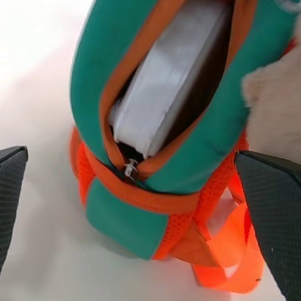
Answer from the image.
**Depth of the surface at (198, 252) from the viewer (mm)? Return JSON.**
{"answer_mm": 174}

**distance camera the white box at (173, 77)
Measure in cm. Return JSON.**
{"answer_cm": 11.5}

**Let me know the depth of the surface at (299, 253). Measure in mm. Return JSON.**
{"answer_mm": 75}

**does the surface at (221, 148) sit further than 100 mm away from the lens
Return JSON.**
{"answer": true}

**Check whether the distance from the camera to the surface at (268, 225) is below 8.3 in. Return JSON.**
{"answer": true}

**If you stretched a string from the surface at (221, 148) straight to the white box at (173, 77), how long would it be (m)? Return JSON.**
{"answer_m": 0.033}

